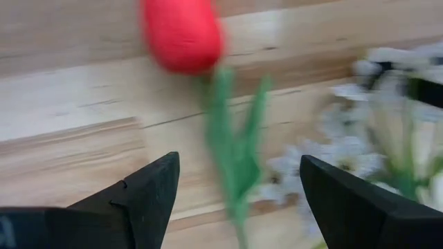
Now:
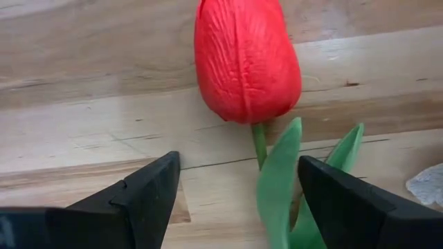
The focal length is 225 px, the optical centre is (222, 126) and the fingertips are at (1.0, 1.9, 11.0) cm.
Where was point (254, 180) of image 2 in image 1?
[203, 132]
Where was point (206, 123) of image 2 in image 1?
[157, 86]
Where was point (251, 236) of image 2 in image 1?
[205, 182]
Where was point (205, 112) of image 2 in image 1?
[155, 77]
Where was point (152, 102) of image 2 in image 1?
[112, 70]
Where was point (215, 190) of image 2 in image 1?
[172, 144]
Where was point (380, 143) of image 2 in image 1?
[288, 95]
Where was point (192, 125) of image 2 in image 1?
[146, 89]
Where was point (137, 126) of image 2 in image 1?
[100, 92]
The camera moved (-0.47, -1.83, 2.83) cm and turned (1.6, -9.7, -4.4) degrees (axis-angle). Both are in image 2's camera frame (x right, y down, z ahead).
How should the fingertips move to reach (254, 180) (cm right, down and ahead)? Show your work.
Same point in image 1: (203, 132)
Lens distortion: small
With the camera's turn undone = (203, 132) rotated by (-1.6, 9.7, 4.4) degrees = (240, 138)
Parallax in y = 138 - 180 = -42 px
Pixels from centre = 138 - 126 = 12 px
Depth = (focal length * move down - pixels from centre * move ahead) / parallax = (225 * (-1.83) - 12 * 2.83) / (-42) = (-411.75 - 33.96) / (-42) = -445.71 / (-42) = 10.6 cm
Right of the camera = (x - centre x) * depth / focal length = (254 - 222) * 10.6 / 225 = 1.5 cm
Down from the camera = (y - centre y) * depth / focal length = (180 - 126) * 10.6 / 225 = 2.5 cm
Offset = (right, down, depth) - fingertips = (1.5, 2.5, 10.6) - (1.0, 1.9, 11.0) = (0.5, 0.6, -0.4) cm
Between the fingers? yes
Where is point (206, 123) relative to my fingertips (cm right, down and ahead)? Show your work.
Same point in image 1: (157, 86)
Lens distortion: small
With the camera's turn undone = (157, 86) rotated by (-1.6, 9.7, 4.4) degrees = (200, 90)
Parallax in y = 90 - 123 = -33 px
Pixels from centre = 90 - 126 = -36 px
Depth = (focal length * move down - pixels from centre * move ahead) / parallax = (225 * (-1.83) - (-36) * 2.83) / (-33) = (-411.75 - (-101.88)) / (-33) = -309.87 / (-33) = 9.4 cm
Right of the camera = (x - centre x) * depth / focal length = (206 - 222) * 9.4 / 225 = -0.7 cm
Down from the camera = (y - centre y) * depth / focal length = (123 - 126) * 9.4 / 225 = -0.1 cm
Offset = (right, down, depth) - fingertips = (-0.7, -0.1, 9.4) - (1.0, 1.9, 11.0) = (-1.7, -2.0, -1.6) cm
Between the fingers? no
